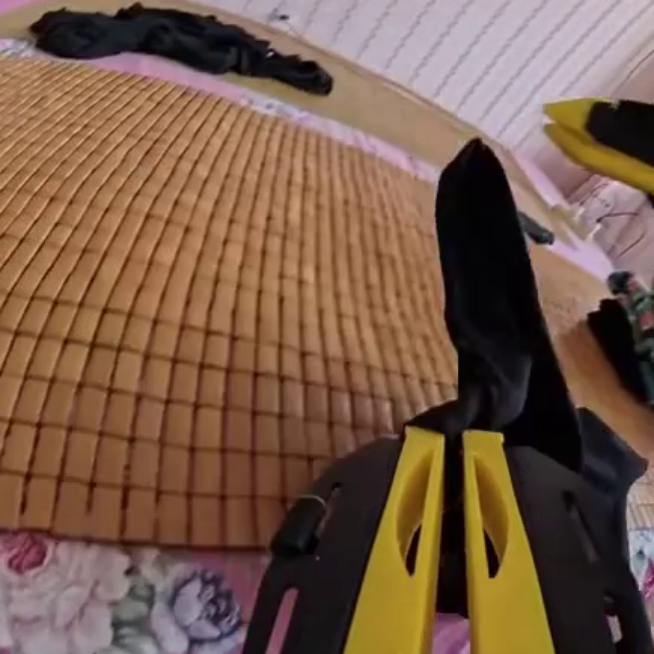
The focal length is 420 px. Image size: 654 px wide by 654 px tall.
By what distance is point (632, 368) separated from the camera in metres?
0.662

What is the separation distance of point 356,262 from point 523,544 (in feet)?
1.664

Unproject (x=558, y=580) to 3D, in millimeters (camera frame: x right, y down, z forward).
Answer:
(40, 45, 59)

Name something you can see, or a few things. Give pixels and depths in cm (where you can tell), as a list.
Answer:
- black short sleeve [493, 297]
- bed [112, 290]: 36.6 cm

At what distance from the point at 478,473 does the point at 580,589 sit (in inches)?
1.62

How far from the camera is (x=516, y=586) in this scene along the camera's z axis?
0.197 feet

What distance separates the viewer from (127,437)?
283mm

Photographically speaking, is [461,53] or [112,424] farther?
[461,53]

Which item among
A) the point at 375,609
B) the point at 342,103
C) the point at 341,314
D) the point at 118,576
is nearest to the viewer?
the point at 375,609

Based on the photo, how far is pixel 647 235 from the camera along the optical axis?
1.595 metres

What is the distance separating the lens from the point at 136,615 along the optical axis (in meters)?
0.210

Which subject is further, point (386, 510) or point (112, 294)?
point (112, 294)

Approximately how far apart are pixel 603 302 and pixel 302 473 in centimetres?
76.8

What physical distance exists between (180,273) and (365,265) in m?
0.243

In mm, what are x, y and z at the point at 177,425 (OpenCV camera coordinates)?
(-112, 66, 304)

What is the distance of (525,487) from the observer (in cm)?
8.3

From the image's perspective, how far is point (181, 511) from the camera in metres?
0.261

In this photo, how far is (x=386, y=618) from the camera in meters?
0.060
